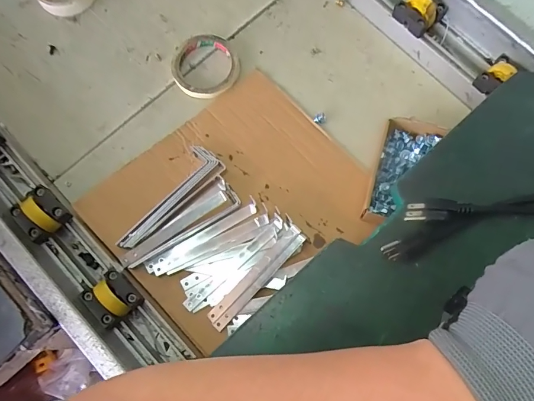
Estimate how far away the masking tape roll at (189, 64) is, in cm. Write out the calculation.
Endpoints: (170, 66), (240, 66)
True size: about 10.1 cm
Size in pixels = 240 - 170 = 70 px
Focal length: about 380 px
Depth = focal length * true size / size in pixels = 380 * 10.1 / 70 = 54.8 cm
